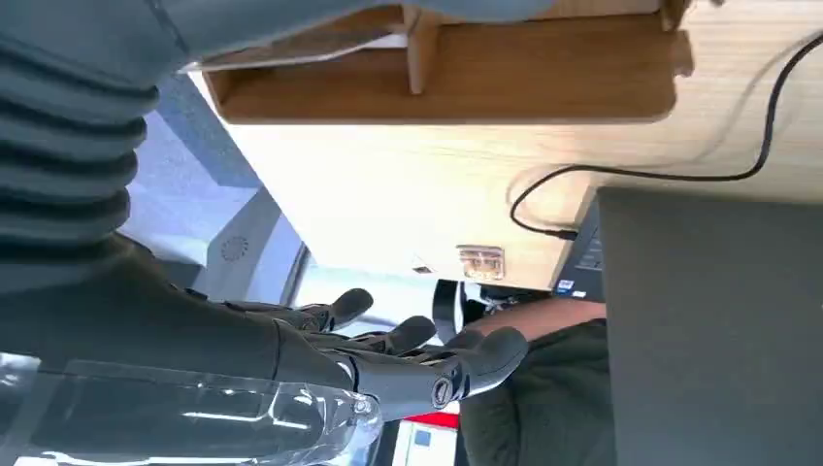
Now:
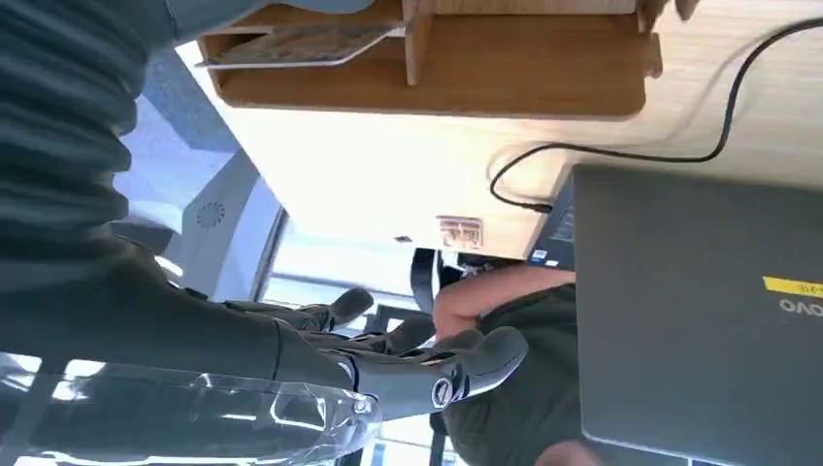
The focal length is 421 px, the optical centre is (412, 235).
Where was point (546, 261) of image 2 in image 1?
[573, 292]
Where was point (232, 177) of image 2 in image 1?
[256, 212]
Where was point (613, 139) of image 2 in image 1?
[642, 159]
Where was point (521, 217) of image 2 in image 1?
[545, 245]
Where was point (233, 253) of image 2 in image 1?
[255, 287]
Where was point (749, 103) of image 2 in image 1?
[791, 116]
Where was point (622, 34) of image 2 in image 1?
[645, 33]
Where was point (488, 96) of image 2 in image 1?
[500, 103]
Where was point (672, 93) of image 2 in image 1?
[703, 106]
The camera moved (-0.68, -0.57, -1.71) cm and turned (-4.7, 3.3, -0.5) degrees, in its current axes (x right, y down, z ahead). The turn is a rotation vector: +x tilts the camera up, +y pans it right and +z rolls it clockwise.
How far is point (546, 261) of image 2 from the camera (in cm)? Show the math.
Same point in image 1: (573, 292)
Lens distortion: small
With the camera's turn undone = (573, 292) rotated by (4.7, -3.3, 0.5) degrees = (544, 258)
Parallax in y = 258 - 261 = -3 px, too small to triangulate
Estimated depth ≈ 60.2 cm
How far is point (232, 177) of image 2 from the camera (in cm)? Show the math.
Same point in image 1: (256, 212)
Lens distortion: small
With the camera's turn undone = (256, 212) rotated by (4.7, -3.3, 0.5) degrees = (227, 175)
Parallax in x = 227 - 232 = -5 px, too small to triangulate
Estimated depth ≈ 130.6 cm
